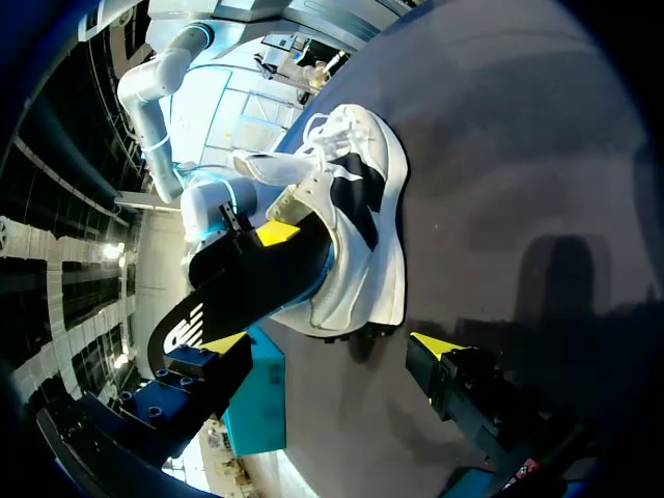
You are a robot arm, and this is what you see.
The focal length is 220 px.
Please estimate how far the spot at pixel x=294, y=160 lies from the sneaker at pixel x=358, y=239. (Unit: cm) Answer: 9.1 cm
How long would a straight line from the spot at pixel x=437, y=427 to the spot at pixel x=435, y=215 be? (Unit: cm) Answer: 19.8 cm
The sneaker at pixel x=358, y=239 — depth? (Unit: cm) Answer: 18.2 cm
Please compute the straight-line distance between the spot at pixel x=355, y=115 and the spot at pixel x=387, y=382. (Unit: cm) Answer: 29.8 cm
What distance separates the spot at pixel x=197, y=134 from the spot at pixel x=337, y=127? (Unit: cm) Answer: 210.8 cm
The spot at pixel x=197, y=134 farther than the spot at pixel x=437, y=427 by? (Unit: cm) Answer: 144.2 cm
